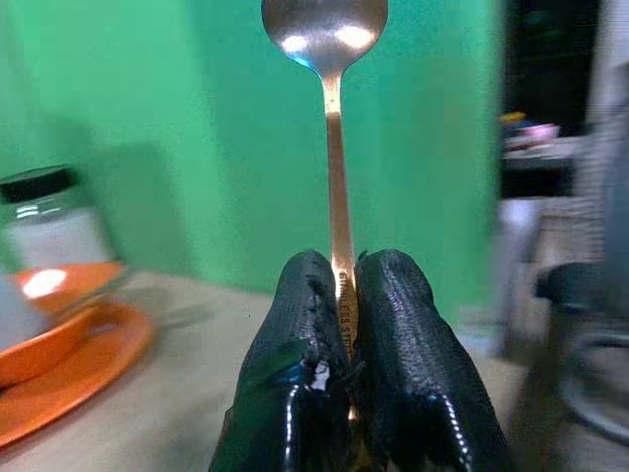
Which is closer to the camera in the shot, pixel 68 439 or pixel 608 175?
pixel 68 439

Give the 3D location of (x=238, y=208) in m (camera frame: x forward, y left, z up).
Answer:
(0.415, 0.078, 0.028)

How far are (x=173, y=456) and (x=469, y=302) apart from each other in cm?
23.8

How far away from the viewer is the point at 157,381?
1.161 feet

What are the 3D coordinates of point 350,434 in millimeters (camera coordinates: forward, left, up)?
(69, -6, -34)

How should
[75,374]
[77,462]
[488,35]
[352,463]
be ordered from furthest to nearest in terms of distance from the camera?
[75,374] > [77,462] > [488,35] > [352,463]

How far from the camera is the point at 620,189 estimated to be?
47.9 cm

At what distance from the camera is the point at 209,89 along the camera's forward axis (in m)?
0.379

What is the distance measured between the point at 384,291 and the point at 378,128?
23.5cm

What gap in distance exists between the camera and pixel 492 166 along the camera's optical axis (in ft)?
0.873

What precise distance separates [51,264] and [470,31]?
55.5cm

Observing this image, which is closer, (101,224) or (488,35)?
(488,35)

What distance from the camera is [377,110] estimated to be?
0.288 meters

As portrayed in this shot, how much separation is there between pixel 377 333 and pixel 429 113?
23.1cm

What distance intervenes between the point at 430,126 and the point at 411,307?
0.738 ft

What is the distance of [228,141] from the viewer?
39.0 centimetres

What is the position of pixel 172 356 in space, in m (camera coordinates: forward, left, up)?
(0.385, 0.134, -0.115)

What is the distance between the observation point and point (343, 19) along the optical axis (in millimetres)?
129

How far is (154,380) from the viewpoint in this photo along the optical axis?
356 millimetres

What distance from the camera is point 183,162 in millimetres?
440

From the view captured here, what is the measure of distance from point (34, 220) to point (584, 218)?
2.396 ft

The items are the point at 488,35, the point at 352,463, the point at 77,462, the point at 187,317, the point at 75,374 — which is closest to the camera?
the point at 352,463

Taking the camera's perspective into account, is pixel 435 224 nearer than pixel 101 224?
Yes
